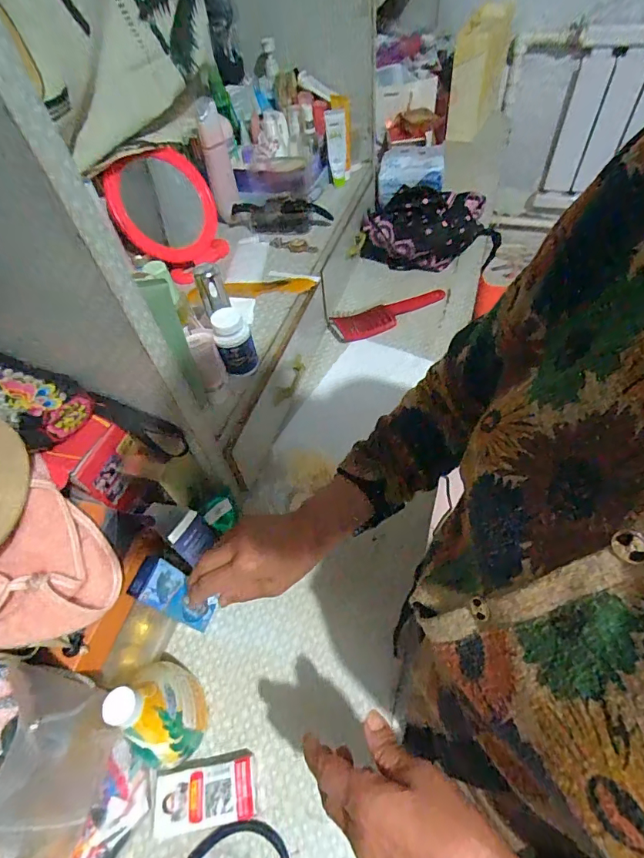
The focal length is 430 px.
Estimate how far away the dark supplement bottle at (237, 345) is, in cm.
57.8
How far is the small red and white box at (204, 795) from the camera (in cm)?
45.6
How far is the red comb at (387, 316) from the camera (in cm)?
89.3
